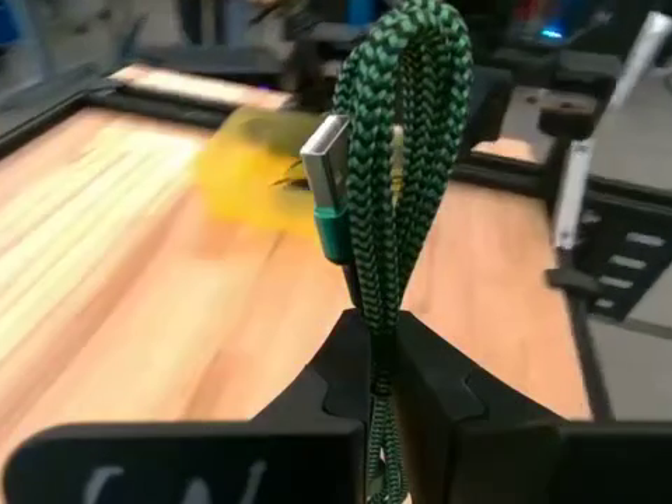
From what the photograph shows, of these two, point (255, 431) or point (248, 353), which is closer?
point (255, 431)

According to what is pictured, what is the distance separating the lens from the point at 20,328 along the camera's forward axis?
402 millimetres

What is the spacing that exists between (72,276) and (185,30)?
231.9 centimetres

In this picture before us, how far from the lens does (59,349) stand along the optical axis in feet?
1.280

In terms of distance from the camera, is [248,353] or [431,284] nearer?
[248,353]

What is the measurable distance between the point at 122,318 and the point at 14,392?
9.9 cm

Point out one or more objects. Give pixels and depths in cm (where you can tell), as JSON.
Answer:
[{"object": "silver plug", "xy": [325, 144], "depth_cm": 8.0}, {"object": "green braided USB cable", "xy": [399, 154]}]

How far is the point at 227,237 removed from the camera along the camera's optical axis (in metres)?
0.526

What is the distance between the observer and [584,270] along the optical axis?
2.366 ft

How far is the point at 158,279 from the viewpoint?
0.466 metres

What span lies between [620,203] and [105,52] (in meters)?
3.413

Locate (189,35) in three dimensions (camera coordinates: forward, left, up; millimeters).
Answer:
(2393, 772, 1140)

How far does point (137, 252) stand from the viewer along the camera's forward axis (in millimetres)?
491

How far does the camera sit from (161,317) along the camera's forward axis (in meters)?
0.428

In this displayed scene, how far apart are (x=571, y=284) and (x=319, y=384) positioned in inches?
21.12

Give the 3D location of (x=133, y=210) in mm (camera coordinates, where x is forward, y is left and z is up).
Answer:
(546, 243, 50)

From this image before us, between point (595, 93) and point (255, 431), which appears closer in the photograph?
point (255, 431)

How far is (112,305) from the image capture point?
432mm
